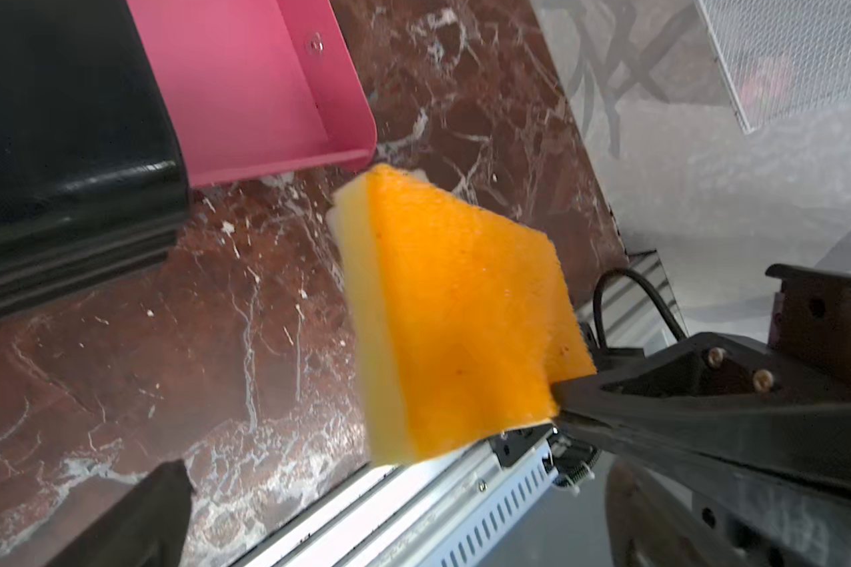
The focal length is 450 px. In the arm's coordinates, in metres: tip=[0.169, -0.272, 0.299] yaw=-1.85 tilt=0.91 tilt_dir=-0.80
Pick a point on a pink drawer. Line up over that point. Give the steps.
Pink drawer: at (229, 39)
Where the gripper would land: (370, 473)
Error right in the picture ≈ -0.015 m
Error up in the picture ≈ 0.214 m
Picture right, in the arm's axes = (cos(yaw), sin(yaw)) = (cos(-1.85), sin(-1.85)) = (-0.276, -0.961)
Picture up, in the arm's axes = (-sin(yaw), cos(yaw)) = (0.961, -0.276)
Move = error right × picture right + error up × picture up = -0.015 × (-0.276, -0.961) + 0.214 × (0.961, -0.276) = (0.210, -0.045) m
Goal = tip + move = (0.169, -0.272) + (0.210, -0.045) = (0.379, -0.317) m
Length of the move = √(0.210² + (-0.045)²) = 0.215 m
Lined up before the move (within 0.02 m)? 0.215 ≥ 0.02, so no
